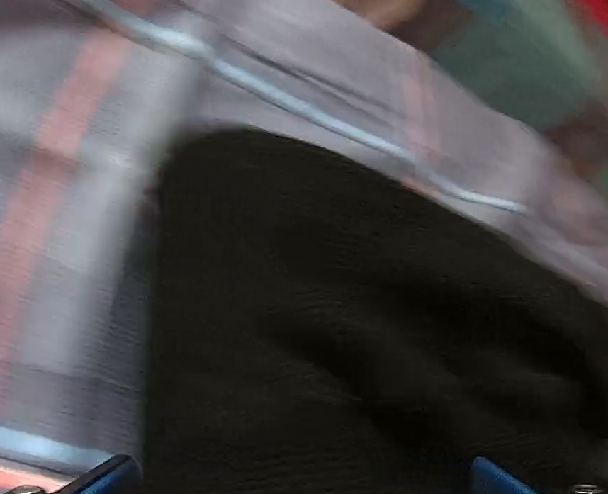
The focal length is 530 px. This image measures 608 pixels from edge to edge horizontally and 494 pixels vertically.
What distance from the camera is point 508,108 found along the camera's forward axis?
2.517 feet

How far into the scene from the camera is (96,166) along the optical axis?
168 millimetres

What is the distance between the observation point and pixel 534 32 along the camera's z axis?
682 mm

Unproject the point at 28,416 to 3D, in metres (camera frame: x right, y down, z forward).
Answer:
(-0.074, 0.042, 0.122)

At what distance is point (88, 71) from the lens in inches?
6.98

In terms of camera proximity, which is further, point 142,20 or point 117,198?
point 142,20

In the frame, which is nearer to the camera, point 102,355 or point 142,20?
point 102,355

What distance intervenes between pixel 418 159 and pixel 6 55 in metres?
0.198

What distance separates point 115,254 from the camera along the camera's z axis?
0.159 meters

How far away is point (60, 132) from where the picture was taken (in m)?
0.165

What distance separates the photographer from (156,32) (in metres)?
0.200

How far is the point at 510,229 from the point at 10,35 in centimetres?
26.8

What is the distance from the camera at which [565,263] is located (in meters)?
0.326

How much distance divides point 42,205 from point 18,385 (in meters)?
0.058

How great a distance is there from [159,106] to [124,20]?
4.4 cm

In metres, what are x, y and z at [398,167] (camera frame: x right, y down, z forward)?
(0.046, -0.040, 0.256)

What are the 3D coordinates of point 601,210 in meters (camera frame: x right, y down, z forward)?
(0.262, -0.040, 0.418)

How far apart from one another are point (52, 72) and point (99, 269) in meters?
0.078

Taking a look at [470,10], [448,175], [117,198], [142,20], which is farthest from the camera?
[470,10]

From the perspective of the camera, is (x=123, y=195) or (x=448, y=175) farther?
(x=448, y=175)

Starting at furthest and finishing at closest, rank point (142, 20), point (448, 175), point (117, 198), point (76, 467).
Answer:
point (448, 175)
point (142, 20)
point (117, 198)
point (76, 467)

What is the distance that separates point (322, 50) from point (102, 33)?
12.1cm

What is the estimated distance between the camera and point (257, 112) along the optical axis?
217 mm
